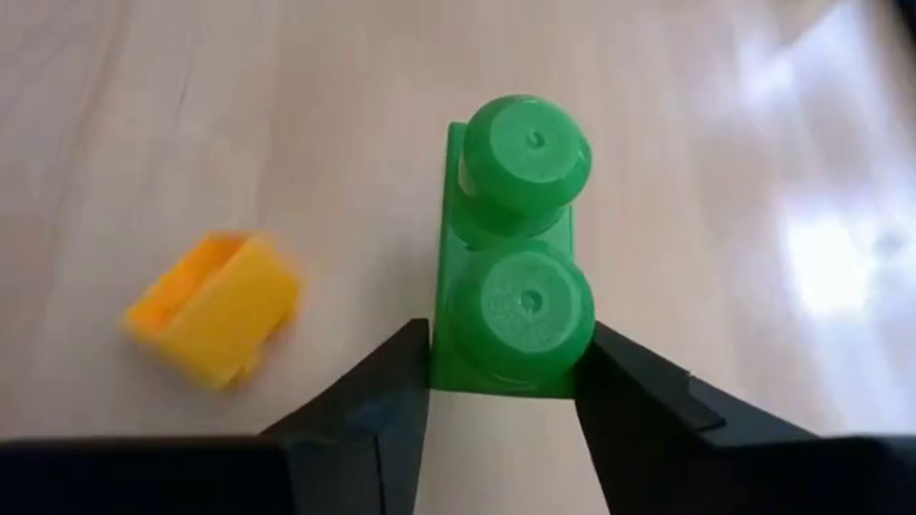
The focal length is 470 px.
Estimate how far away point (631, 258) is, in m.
0.190
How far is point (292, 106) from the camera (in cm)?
16.4
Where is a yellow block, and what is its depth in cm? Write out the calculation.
Position in the image: (215, 306)
Edges: (171, 359), (275, 255)
Size in the image = √((275 − 171)² + (359 − 255)²) = 147 px
Real size ≈ 3.2 cm
Distance = focal length × real size / size in the image = 470 × 3.2 / 147 = 10.2 cm
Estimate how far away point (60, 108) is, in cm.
13.9
